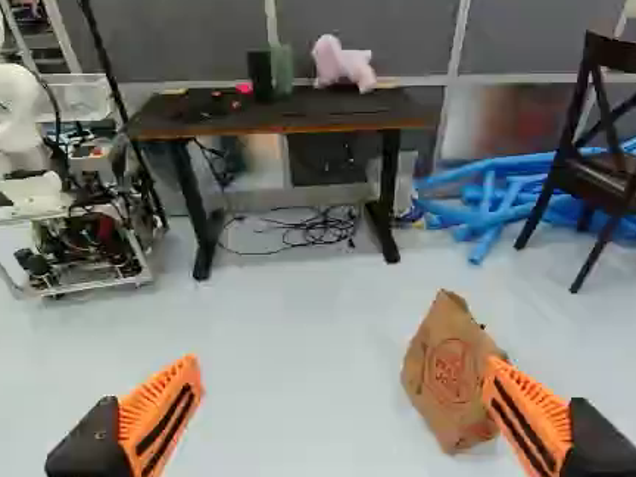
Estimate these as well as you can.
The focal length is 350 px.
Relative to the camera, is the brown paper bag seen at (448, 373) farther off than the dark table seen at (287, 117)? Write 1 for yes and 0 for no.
0
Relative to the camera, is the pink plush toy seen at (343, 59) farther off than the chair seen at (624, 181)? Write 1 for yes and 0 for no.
1
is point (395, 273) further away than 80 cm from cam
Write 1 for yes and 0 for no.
1
